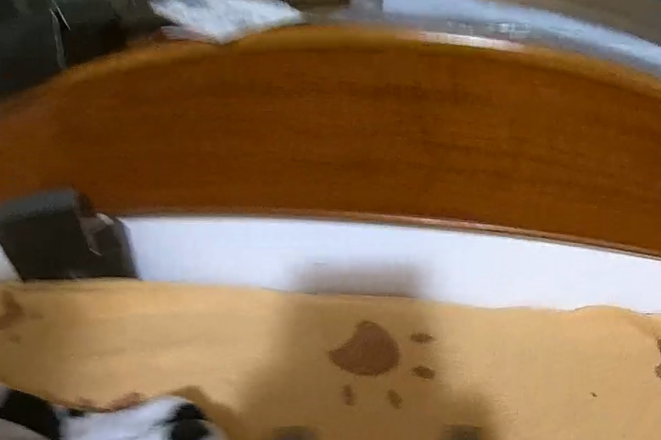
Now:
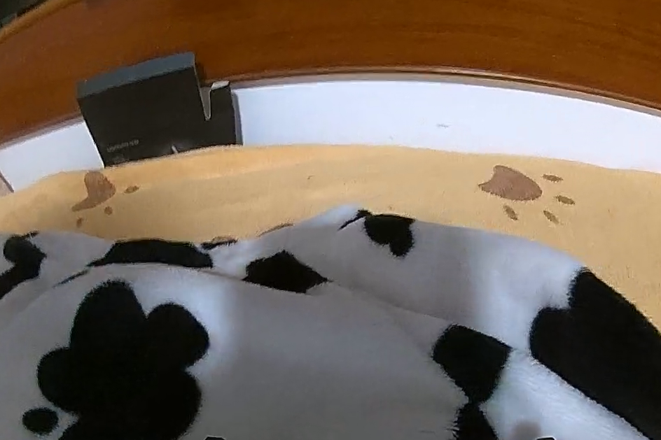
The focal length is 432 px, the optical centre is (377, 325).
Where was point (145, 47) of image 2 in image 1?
[40, 175]
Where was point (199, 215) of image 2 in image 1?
[74, 366]
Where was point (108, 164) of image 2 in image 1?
[22, 279]
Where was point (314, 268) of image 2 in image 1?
out of view
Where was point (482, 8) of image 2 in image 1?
[343, 142]
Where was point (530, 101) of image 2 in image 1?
[407, 242]
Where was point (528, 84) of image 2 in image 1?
[403, 225]
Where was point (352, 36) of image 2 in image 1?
[212, 178]
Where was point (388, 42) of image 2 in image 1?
[247, 184]
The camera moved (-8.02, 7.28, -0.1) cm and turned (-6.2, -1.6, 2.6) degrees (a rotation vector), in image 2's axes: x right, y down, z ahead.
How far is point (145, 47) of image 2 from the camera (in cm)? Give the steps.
In image 1: (40, 175)
Lens distortion: too large to triangulate
Depth ≈ 22.3 cm
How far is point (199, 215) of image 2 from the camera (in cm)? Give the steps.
In image 1: (74, 366)
Lens distortion: too large to triangulate
Depth ≈ 22.8 cm
